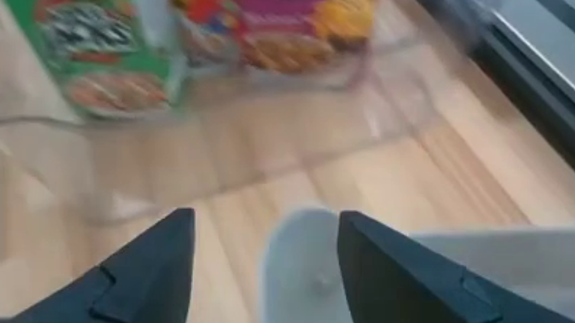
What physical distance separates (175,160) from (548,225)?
19.9 centimetres

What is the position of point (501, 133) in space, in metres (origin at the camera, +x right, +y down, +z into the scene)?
(0.119, -0.016, 0.279)

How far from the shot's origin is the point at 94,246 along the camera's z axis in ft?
0.81

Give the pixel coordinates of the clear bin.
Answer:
(204, 158)

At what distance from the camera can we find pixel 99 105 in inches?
10.95

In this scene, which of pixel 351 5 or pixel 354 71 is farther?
pixel 354 71

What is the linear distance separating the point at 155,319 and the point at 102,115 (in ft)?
0.80

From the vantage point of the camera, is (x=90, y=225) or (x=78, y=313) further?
(x=90, y=225)

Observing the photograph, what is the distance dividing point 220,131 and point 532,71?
18.2cm

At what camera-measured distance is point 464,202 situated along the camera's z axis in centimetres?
25.7

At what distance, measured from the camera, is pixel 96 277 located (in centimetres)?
6.9

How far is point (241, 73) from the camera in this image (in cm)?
31.0

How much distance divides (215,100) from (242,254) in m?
0.11

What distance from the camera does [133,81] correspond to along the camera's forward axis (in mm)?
256

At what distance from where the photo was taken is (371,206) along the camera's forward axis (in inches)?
10.09

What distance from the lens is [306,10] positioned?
251 millimetres

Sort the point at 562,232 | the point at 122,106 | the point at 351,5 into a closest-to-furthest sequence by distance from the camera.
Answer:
1. the point at 562,232
2. the point at 351,5
3. the point at 122,106

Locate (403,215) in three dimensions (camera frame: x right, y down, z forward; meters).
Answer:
(0.059, 0.027, 0.253)
